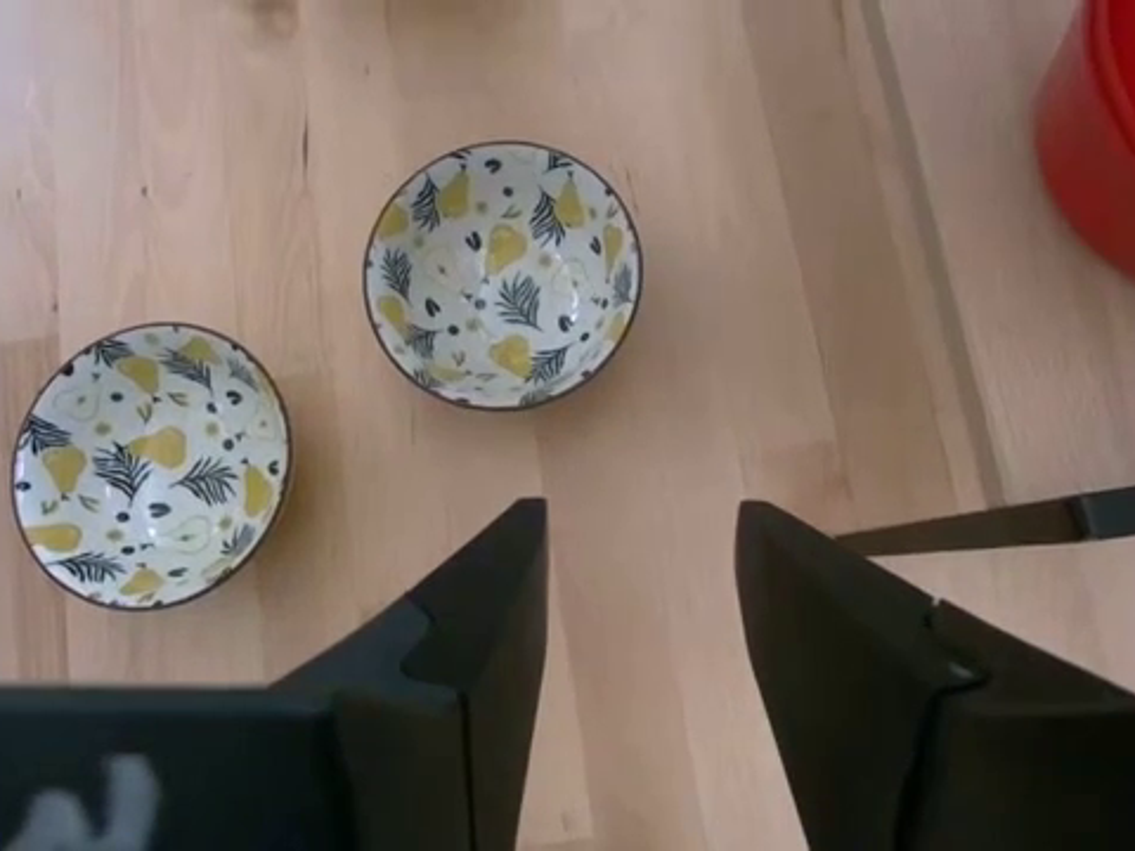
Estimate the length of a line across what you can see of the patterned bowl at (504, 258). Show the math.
True span ≈ 12.1 cm
Edge pixels: (365, 275), (641, 275)
Span in pixels = 641 - 365 = 276 px
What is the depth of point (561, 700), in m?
0.358
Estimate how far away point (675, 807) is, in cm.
34.8
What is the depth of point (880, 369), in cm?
37.5
